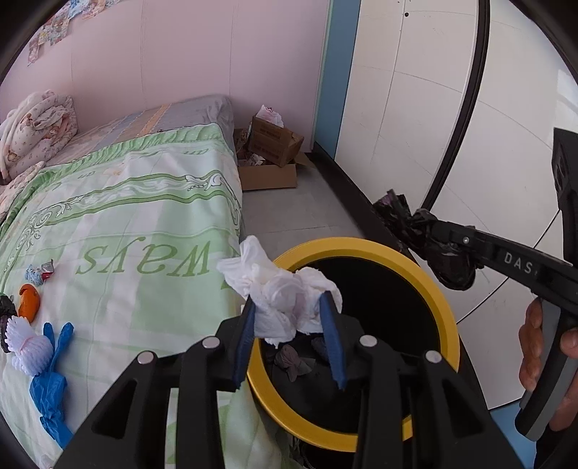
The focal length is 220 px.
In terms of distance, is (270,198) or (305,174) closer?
(270,198)

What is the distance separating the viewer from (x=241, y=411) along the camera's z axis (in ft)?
0.49

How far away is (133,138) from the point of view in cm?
61.6

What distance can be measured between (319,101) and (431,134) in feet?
3.39

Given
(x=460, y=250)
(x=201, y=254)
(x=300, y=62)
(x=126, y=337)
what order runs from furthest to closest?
(x=300, y=62)
(x=201, y=254)
(x=126, y=337)
(x=460, y=250)

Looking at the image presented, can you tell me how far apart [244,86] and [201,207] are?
1.30 meters

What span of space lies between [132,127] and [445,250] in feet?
3.94

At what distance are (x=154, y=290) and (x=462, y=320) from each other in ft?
2.71

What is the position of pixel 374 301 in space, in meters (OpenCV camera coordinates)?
(0.142, 0.092, 0.345)

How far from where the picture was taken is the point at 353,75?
0.87 m

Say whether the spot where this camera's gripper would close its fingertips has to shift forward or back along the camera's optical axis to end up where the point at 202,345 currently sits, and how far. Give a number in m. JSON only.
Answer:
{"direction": "back", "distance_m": 0.060}

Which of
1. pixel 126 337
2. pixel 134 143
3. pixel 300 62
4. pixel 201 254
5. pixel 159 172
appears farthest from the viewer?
pixel 300 62

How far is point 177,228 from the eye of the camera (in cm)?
29.9

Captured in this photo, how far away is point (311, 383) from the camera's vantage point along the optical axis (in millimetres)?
380

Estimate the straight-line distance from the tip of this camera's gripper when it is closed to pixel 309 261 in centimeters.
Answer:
16.4

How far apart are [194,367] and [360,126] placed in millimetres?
1166

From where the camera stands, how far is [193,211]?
328 millimetres

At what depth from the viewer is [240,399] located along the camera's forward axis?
0.16 metres

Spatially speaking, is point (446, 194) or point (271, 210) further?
point (271, 210)

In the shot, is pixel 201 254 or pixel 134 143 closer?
pixel 201 254

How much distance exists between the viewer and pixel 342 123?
1.11 meters

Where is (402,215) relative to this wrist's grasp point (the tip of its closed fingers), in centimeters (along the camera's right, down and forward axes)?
(9.3, -6.0, 3.5)

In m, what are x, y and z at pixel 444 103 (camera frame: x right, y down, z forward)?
(0.493, -0.452, 0.463)

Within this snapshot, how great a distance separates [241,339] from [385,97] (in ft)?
3.33

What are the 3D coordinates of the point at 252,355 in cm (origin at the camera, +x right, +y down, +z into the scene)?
(-3.5, 10.3, 18.9)

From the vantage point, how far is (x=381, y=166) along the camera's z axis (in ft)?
2.89

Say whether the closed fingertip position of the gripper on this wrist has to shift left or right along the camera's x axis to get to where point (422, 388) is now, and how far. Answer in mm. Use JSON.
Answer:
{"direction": "right", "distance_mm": 44}
